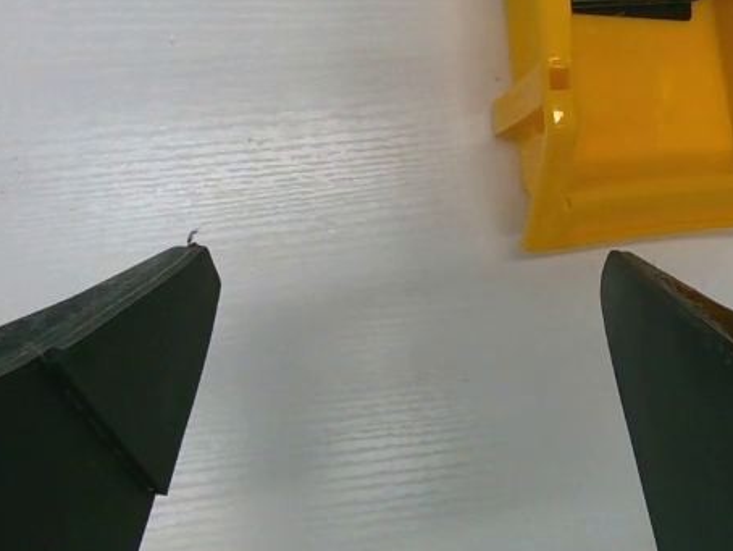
Along the approach axis only, how far from the fingertips to the tray at (654, 120)? In m, please. Answer in a sentence.
For the fingertips to be even with the tray at (654, 120), the arm must advance 0.13 m.
For alignment with the tray at (654, 120), is a rightward move of the end effector required? Answer yes or no.
yes
